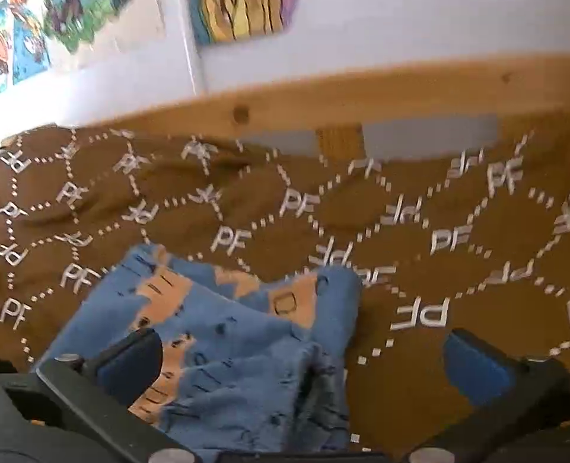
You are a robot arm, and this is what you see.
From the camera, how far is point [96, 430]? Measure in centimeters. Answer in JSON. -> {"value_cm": 6.3}
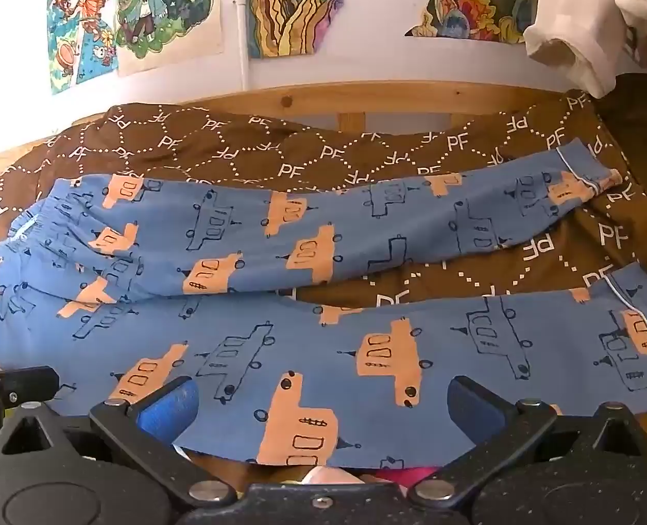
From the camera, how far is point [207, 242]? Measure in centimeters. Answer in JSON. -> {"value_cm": 39.8}
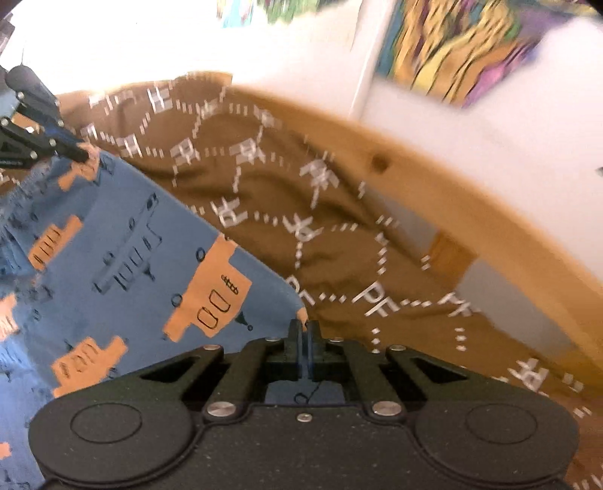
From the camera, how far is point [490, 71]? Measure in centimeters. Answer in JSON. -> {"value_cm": 18.0}
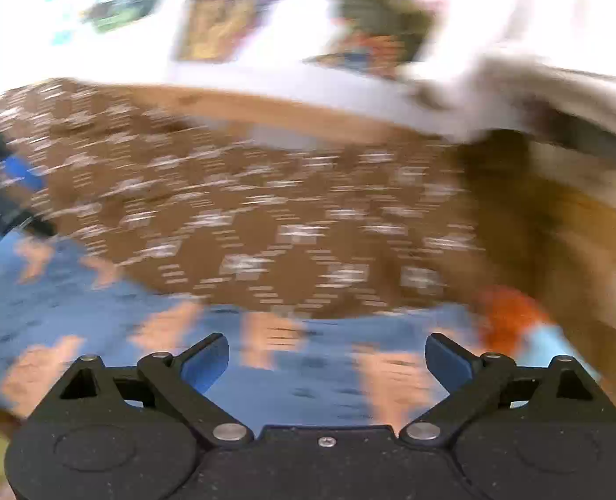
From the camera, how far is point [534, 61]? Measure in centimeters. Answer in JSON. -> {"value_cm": 19.3}
